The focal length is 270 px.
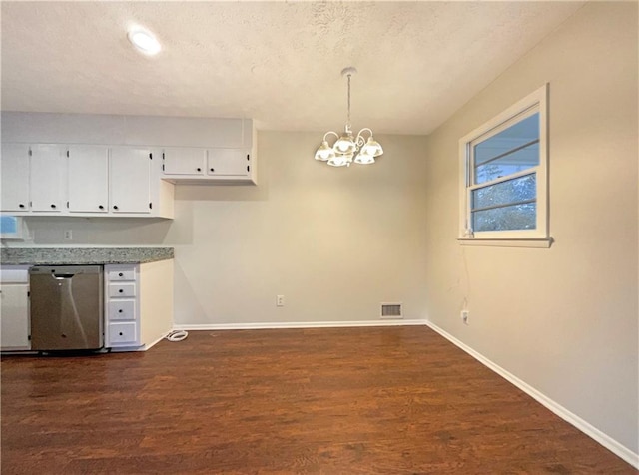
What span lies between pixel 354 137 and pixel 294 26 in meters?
1.79

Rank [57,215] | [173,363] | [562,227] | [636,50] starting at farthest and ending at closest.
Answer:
[57,215] → [173,363] → [562,227] → [636,50]

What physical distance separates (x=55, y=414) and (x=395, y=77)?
339cm

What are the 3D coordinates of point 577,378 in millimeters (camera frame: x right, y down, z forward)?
(1528, 836, 1587)

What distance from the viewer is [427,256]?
3.47 metres

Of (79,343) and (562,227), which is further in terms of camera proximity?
(79,343)

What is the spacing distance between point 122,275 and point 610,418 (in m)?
3.72

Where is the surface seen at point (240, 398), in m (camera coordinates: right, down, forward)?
(-0.56, 1.13, 1.88)

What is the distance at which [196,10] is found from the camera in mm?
1544

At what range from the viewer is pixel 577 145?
1.57 m

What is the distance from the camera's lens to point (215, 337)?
303 centimetres

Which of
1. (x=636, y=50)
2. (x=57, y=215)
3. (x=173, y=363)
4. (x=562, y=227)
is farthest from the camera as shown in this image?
(x=57, y=215)

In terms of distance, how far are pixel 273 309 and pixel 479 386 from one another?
7.38ft

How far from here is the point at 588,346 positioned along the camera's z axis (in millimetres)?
1527

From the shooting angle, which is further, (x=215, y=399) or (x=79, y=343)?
(x=79, y=343)

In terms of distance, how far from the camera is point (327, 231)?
11.1ft

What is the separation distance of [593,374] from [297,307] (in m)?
2.62

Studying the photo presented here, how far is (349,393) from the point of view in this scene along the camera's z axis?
194 centimetres

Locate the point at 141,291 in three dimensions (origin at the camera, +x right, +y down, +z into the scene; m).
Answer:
(-1.77, 0.54, 2.67)

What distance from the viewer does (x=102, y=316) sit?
2.60 m

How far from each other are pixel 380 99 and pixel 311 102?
2.19ft

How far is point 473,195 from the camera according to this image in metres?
2.66

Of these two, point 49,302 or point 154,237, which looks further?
point 154,237
